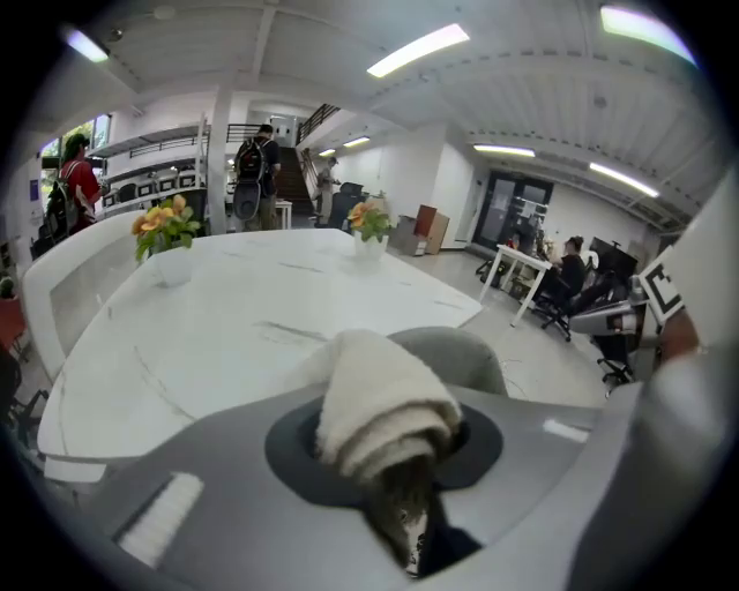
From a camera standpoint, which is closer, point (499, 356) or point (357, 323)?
point (357, 323)

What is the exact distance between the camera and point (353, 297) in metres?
0.28

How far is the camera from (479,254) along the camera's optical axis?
463.5 cm

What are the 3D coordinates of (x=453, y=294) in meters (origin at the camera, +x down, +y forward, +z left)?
(0.004, 0.344, -0.167)

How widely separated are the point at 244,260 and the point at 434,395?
1.463 ft

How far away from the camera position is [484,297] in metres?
2.21

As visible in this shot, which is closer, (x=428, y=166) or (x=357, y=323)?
(x=357, y=323)

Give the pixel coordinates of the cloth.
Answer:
(381, 398)

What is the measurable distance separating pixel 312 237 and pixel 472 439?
0.65m

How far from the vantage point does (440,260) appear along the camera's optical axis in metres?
3.50

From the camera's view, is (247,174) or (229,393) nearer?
(229,393)

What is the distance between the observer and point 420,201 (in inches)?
133.83

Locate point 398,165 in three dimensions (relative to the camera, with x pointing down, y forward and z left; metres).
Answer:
(-3.031, 3.587, -0.615)

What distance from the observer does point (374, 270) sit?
398 mm

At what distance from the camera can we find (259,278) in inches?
11.34

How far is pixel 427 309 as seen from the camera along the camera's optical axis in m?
0.28

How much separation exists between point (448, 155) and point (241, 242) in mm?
4105

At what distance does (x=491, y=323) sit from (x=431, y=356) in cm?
194.0
